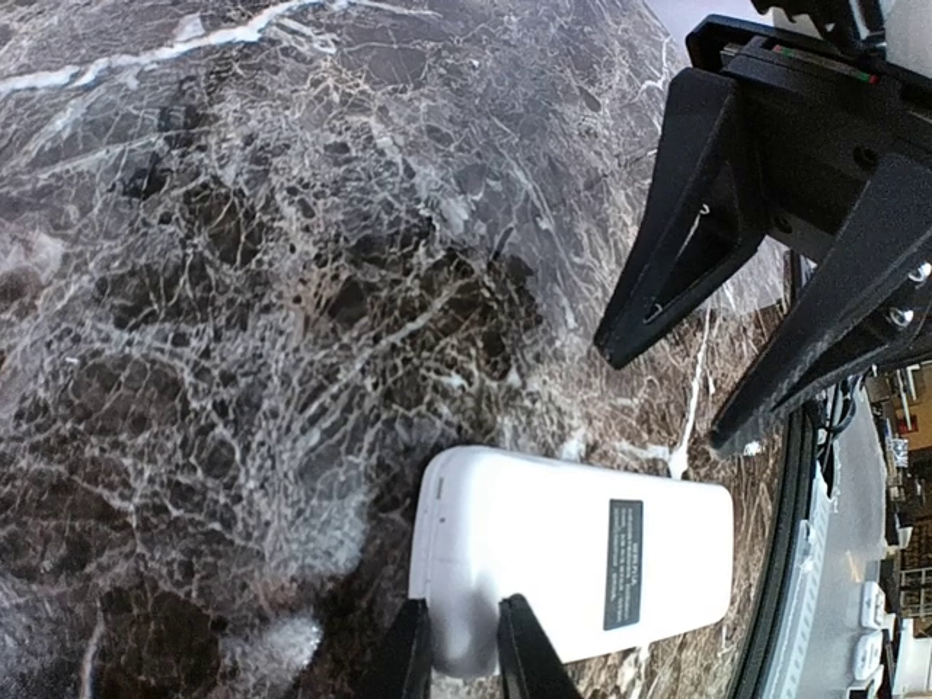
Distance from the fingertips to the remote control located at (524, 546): 2 centimeters.
